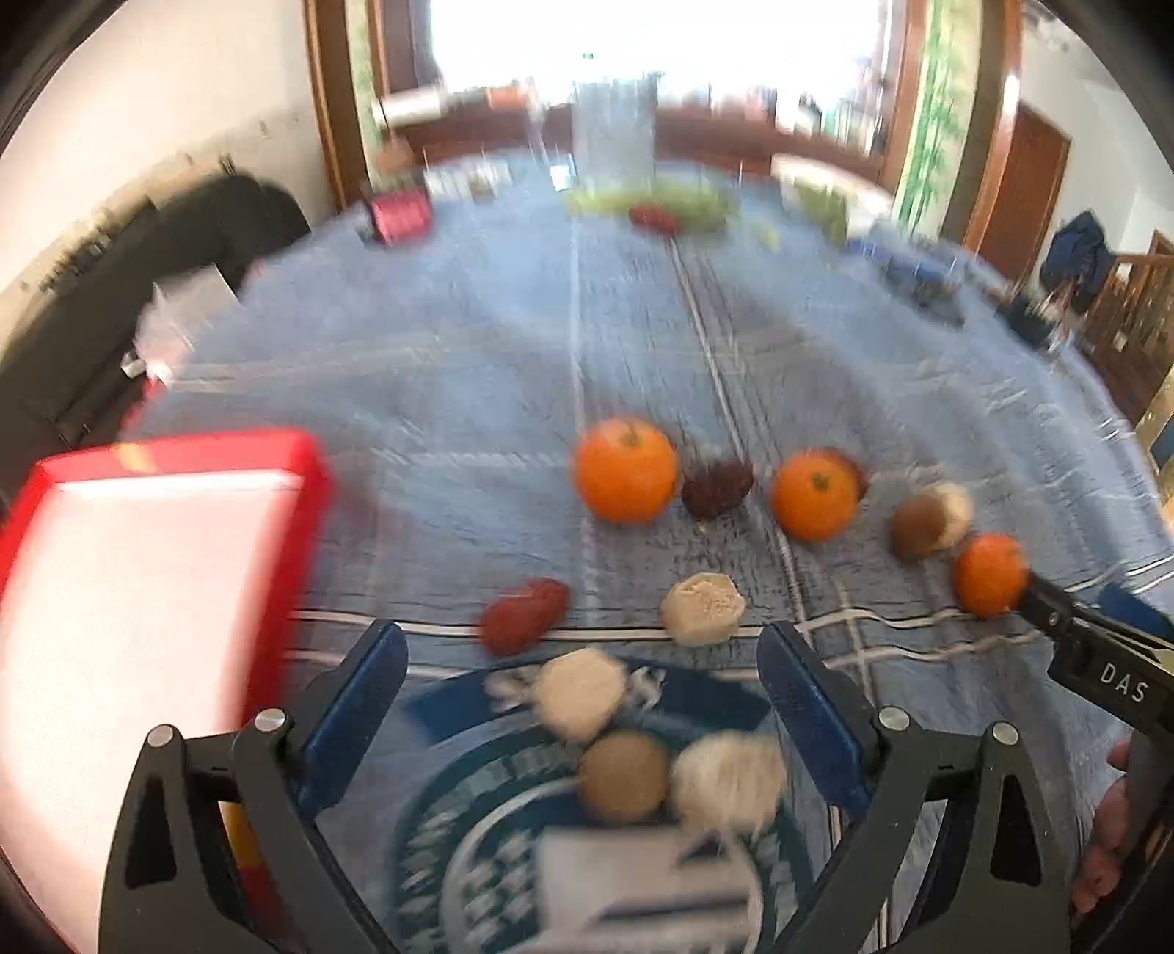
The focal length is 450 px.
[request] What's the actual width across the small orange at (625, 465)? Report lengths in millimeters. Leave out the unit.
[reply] 33
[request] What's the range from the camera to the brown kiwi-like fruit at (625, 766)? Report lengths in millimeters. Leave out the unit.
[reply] 93
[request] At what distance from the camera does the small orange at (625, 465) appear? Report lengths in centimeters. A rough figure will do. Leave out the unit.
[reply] 14
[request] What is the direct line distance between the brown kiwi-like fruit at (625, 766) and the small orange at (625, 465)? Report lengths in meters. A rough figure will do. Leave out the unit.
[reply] 0.09
